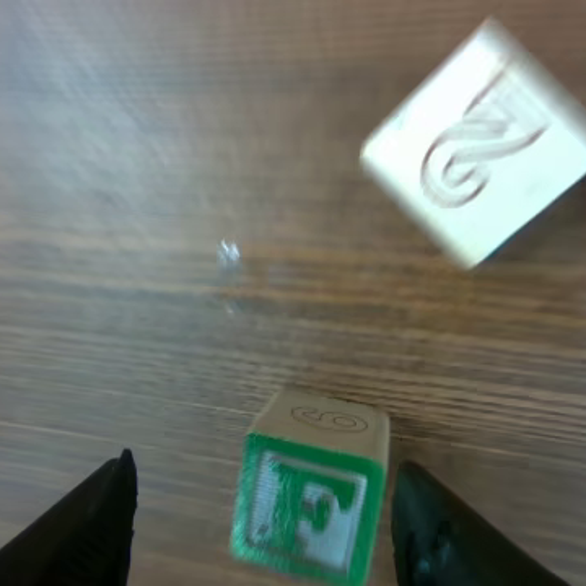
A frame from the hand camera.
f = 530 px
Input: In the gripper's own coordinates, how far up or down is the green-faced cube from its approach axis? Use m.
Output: Down: 0.012 meters
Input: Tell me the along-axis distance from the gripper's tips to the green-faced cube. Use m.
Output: 0.010 meters
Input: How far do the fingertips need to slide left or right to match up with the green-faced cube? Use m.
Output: Right: 0.010 meters
